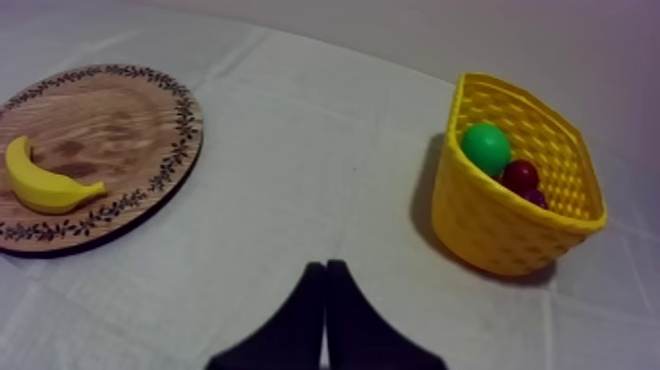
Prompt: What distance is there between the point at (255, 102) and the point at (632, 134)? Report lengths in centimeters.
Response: ~67.6 centimeters

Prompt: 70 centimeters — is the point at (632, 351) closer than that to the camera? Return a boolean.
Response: True

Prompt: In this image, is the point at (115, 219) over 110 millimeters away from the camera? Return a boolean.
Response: True

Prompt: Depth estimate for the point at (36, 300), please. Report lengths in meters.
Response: Estimated at 0.218 meters.

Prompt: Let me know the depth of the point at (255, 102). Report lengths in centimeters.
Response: Roughly 44.9 centimeters.

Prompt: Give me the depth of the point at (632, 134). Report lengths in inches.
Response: Approximately 22.5 inches.

